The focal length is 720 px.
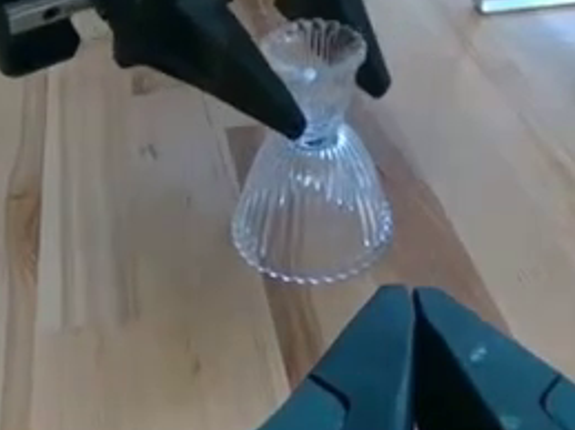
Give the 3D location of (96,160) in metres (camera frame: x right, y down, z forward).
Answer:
(-0.091, -0.027, 0.357)

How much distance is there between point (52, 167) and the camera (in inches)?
13.92

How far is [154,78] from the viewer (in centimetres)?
40.9

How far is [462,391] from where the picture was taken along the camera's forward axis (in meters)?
0.07

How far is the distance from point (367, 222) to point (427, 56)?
0.15 meters

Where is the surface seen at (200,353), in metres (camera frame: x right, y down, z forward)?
(-0.031, 0.051, 0.272)

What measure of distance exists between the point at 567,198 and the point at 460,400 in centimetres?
28.0

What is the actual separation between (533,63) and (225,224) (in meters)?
0.22

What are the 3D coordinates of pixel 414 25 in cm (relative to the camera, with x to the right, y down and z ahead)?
(8.1, -12.1, 44.9)

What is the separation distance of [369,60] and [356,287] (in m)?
0.09

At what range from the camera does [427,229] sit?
317mm

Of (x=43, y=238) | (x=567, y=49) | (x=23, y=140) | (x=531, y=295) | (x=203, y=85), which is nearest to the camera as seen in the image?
(x=203, y=85)

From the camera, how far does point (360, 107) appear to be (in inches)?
15.14

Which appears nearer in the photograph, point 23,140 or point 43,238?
point 43,238

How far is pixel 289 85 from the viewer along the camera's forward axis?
0.25m

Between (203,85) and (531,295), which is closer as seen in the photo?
(203,85)

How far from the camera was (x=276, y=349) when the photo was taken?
27.3 centimetres

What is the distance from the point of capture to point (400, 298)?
100 millimetres

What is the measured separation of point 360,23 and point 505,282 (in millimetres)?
121

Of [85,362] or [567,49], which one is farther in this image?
[567,49]

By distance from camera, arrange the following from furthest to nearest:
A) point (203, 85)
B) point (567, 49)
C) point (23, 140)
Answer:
point (567, 49) > point (23, 140) > point (203, 85)

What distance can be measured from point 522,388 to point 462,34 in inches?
15.87

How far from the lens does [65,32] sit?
0.887ft
